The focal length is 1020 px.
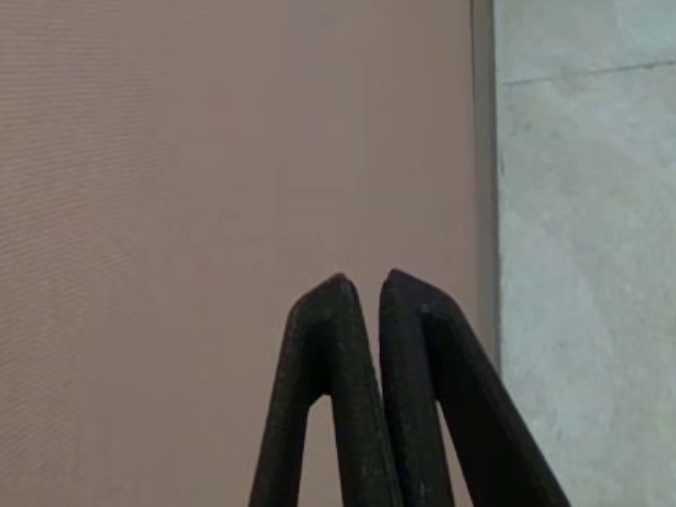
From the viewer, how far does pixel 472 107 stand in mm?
907

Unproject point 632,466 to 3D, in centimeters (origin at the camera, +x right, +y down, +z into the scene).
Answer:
(23.8, 17.5, 83.2)

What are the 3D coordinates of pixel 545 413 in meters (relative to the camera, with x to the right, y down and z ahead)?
(0.172, 0.137, 0.866)

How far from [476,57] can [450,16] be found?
83mm

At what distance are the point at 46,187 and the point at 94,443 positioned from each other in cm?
8.0

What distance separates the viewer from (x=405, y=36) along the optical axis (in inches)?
28.62

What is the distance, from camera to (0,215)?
28.8 cm

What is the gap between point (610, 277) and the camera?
89.9cm

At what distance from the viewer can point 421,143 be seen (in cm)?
73.4

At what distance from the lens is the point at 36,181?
30.6 centimetres

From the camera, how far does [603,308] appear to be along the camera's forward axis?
89.0 centimetres

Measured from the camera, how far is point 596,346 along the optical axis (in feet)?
2.880

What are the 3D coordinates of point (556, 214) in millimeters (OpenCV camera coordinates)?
(192, -34, 936)

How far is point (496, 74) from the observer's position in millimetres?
1009
